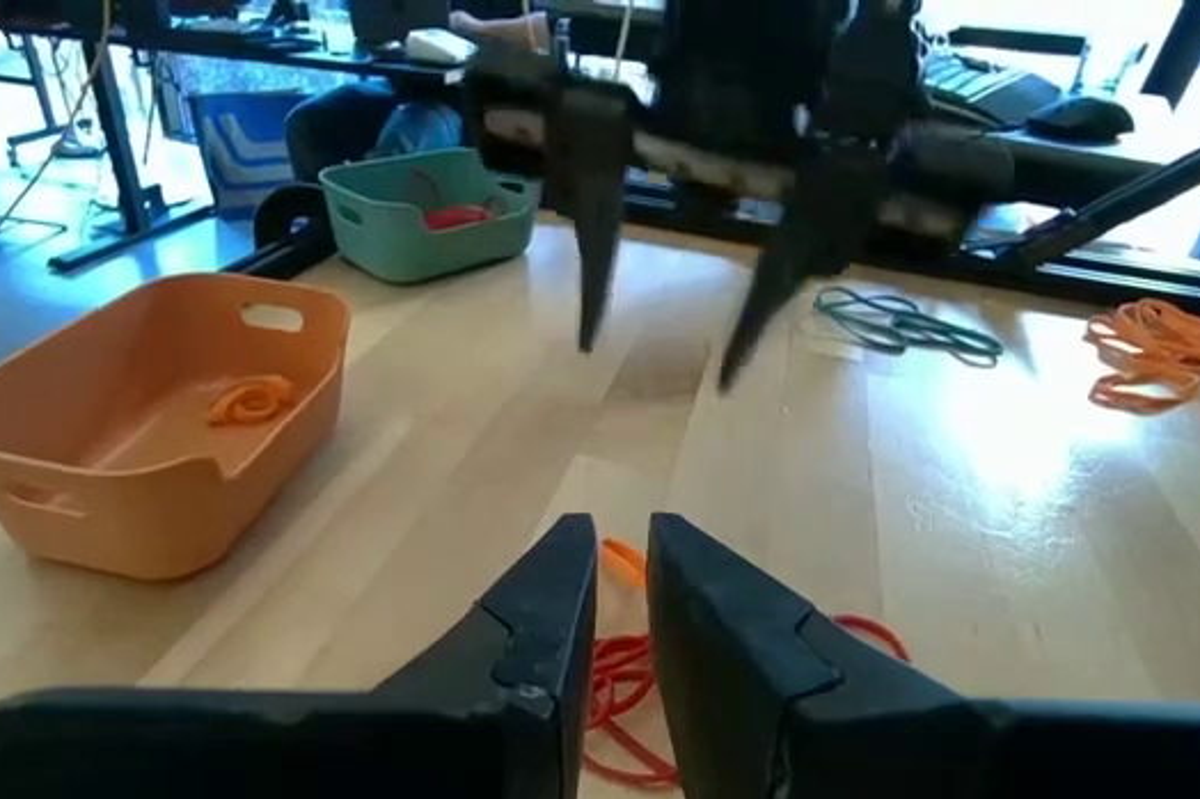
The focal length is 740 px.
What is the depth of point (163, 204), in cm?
278.6
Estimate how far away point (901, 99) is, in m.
0.23
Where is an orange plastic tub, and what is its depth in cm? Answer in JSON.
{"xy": [122, 488], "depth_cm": 23.3}
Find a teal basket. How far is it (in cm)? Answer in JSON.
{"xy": [379, 204], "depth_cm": 48.0}
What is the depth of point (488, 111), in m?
0.27
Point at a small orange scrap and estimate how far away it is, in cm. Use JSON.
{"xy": [255, 399], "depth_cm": 35.7}
